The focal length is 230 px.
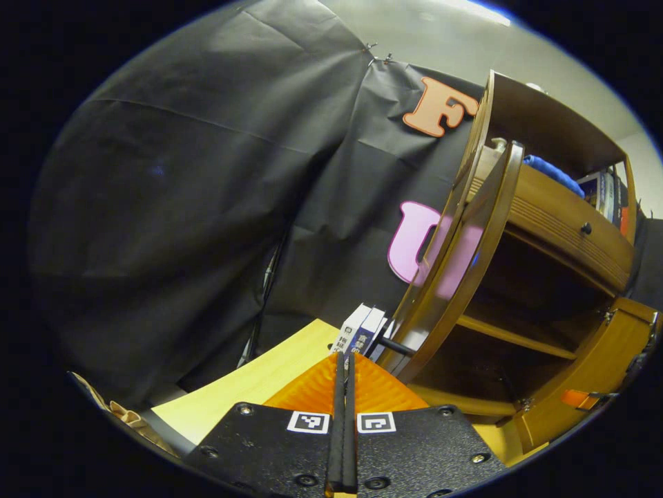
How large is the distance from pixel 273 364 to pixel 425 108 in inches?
42.83

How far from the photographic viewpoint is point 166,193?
12.22 inches

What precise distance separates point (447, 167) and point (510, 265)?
43.5 cm

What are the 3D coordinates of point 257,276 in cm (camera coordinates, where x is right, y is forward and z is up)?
(-22.4, 63.3, -9.2)

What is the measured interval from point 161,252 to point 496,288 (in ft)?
2.992

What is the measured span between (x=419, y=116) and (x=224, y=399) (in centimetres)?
111.4

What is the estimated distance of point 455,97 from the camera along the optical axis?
0.592m

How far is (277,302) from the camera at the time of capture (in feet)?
2.254

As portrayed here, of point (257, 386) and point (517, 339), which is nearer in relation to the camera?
point (517, 339)

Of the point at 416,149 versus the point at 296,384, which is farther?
the point at 416,149

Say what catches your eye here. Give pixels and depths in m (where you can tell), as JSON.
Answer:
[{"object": "light wooden table", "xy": [254, 387], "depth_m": 0.386}, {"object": "blue cloth", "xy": [551, 173]}]

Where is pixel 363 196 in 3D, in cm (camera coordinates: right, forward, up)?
(10.0, 67.5, 18.8)

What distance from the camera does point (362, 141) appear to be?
25.06 inches

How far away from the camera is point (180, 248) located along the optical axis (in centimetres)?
38.3

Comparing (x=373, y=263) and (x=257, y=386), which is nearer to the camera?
(x=257, y=386)

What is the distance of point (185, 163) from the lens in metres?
0.318

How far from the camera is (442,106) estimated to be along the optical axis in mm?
617

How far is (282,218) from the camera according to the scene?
0.581 metres
